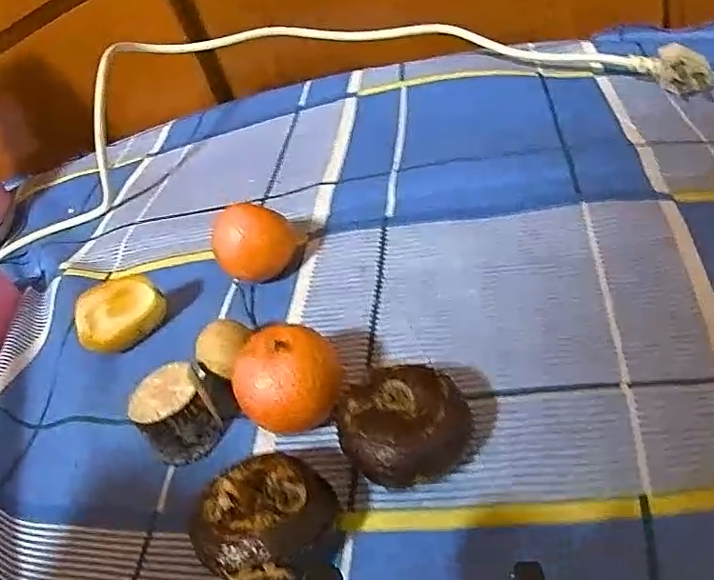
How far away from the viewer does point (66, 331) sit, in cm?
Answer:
29.7 cm.
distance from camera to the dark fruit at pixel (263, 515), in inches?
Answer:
6.3 in.
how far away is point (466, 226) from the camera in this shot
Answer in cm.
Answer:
27.0 cm.
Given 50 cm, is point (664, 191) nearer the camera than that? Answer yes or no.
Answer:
Yes.
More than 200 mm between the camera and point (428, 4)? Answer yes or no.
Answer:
Yes.
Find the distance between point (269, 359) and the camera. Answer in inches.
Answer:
7.7 in.
